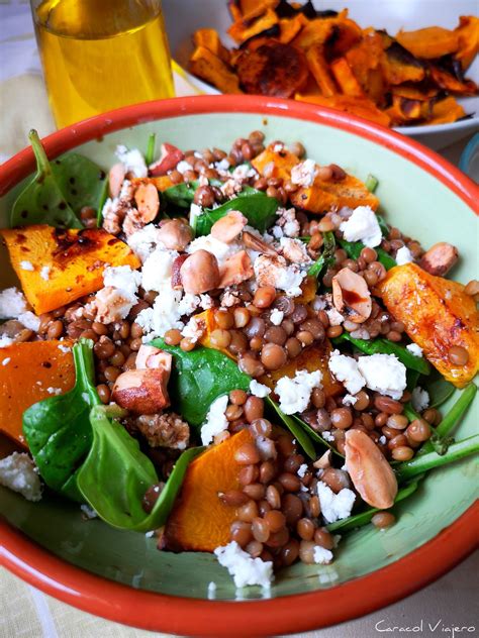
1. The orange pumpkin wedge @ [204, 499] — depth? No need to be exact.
0.31 metres
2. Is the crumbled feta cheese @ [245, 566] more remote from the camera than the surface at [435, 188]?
no
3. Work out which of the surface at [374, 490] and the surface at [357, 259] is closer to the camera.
the surface at [374, 490]
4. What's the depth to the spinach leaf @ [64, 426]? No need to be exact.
0.32 metres
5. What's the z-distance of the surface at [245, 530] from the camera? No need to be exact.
0.30 metres
